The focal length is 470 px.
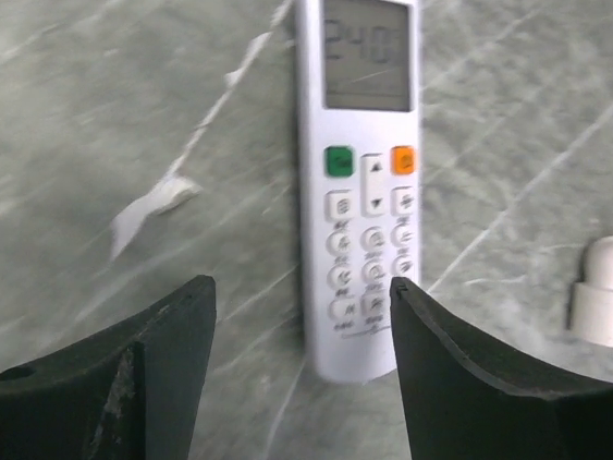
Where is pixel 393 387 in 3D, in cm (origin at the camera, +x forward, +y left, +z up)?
(20.3, -3.8, -6.8)

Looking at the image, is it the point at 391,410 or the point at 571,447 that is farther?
the point at 391,410

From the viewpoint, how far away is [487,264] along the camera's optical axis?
22.6 centimetres

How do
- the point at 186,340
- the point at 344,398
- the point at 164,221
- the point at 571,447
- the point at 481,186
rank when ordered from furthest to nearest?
the point at 481,186 > the point at 344,398 > the point at 164,221 > the point at 186,340 > the point at 571,447

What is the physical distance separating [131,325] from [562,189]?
0.234 m

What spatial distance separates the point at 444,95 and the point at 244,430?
0.156 metres

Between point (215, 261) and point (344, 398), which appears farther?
point (344, 398)

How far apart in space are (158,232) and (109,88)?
44 mm

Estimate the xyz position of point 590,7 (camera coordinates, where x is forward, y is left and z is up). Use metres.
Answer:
(0.246, -0.152, 0.119)

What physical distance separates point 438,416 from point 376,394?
0.383 ft

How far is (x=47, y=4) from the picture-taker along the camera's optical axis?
12.6 cm

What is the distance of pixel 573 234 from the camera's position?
0.850 feet

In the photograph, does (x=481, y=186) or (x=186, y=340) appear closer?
(x=186, y=340)

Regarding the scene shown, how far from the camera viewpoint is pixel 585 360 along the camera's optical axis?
28.0cm

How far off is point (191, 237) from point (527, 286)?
0.179 metres

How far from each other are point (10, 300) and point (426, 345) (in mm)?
111

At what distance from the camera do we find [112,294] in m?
0.143

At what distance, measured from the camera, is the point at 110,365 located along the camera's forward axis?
0.260ft

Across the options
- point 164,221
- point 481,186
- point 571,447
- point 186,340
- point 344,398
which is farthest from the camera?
point 481,186

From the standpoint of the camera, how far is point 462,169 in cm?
21.0

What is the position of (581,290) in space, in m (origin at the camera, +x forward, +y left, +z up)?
(0.255, -0.152, -0.033)

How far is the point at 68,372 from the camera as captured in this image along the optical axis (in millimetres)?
75

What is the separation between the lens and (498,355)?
0.082 m
